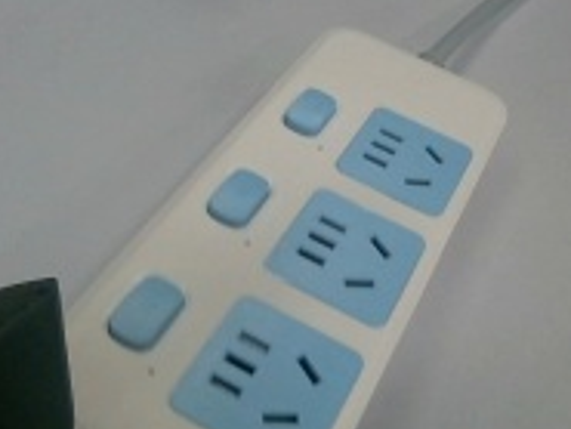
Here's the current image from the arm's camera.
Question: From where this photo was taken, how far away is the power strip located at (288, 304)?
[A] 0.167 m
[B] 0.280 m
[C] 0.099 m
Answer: [A]

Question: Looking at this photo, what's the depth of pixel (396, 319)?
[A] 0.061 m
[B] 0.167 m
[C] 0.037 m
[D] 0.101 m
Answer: [B]

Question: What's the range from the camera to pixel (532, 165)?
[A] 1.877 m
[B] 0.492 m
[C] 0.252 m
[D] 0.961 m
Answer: [C]

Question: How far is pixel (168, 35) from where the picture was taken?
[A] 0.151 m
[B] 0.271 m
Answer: [B]

